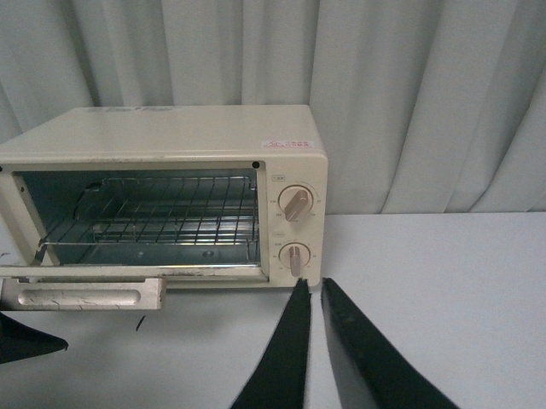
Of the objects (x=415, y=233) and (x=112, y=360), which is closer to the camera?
(x=112, y=360)

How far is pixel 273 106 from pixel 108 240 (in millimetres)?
312

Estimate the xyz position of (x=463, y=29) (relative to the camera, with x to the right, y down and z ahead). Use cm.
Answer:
(24.0, -22.6, 42.4)

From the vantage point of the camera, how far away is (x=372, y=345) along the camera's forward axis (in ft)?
0.230

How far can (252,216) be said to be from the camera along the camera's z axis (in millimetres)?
530

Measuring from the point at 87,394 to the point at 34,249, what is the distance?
0.583ft

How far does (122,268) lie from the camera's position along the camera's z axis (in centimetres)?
27.8

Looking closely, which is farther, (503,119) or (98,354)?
(503,119)

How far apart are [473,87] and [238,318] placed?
0.444 metres

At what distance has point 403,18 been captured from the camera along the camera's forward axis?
0.448 meters

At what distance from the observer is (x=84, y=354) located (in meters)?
0.382

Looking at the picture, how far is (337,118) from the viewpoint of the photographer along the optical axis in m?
0.515

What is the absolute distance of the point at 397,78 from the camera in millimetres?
491

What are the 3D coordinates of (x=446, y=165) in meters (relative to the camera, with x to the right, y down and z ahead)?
(0.281, -0.070, 0.549)

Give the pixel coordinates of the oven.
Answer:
(171,136)

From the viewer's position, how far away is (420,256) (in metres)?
0.528

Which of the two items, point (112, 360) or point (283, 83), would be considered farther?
point (283, 83)

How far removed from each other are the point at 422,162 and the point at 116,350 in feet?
1.669
